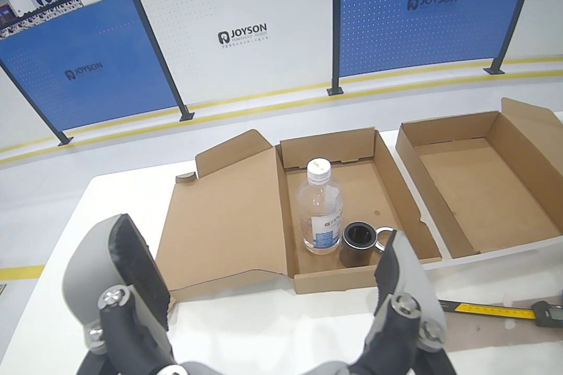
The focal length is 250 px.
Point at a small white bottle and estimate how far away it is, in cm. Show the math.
Position in the image: (320, 198)
Edge pixels: (299, 209), (342, 203)
Apparent size = sqrt((342 - 299)^2 + (209 - 203)^2) = 43 px
Actual size: about 6.0 cm
Depth = focal length * actual size / apparent size = 250 * 6.0 / 43 = 34.9 cm
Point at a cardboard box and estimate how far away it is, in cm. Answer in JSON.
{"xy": [231, 230], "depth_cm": 46.0}
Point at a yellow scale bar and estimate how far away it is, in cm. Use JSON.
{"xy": [475, 309], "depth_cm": 34.1}
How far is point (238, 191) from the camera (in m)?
0.517
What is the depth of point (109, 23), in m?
1.943
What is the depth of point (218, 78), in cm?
231.4
